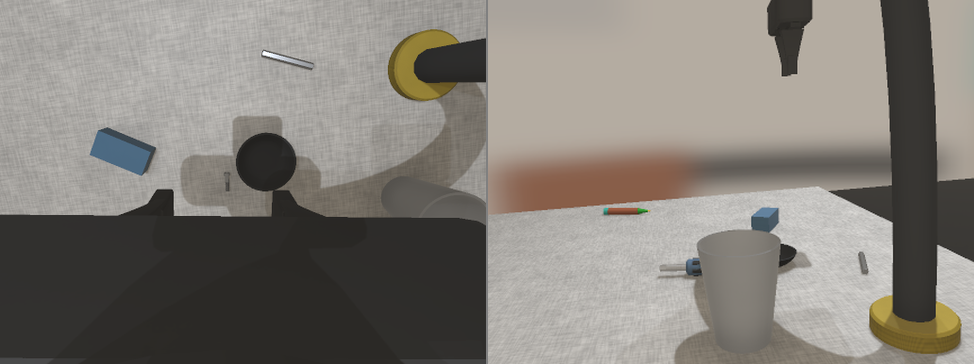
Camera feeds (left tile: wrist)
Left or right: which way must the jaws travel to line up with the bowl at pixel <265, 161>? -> right
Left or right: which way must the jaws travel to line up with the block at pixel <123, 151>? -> left
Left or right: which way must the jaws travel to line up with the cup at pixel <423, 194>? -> right
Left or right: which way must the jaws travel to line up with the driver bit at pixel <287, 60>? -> right
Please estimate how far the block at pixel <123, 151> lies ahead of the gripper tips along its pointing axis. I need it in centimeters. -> roughly 26.2 cm
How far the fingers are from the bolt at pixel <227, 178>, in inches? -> roughly 11.5 in
